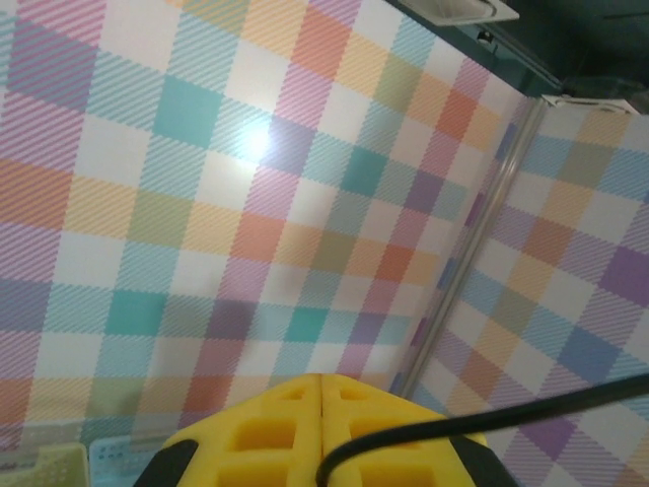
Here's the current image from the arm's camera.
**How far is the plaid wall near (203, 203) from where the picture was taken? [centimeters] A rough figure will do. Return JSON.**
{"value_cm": 67}

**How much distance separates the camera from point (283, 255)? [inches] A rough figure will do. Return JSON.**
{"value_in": 31}

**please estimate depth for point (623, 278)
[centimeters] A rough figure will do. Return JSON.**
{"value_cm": 74}

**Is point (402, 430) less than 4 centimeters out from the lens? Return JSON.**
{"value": false}

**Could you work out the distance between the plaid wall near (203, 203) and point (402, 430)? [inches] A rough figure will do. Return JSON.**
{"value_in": 25}

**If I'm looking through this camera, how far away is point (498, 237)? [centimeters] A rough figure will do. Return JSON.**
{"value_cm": 97}

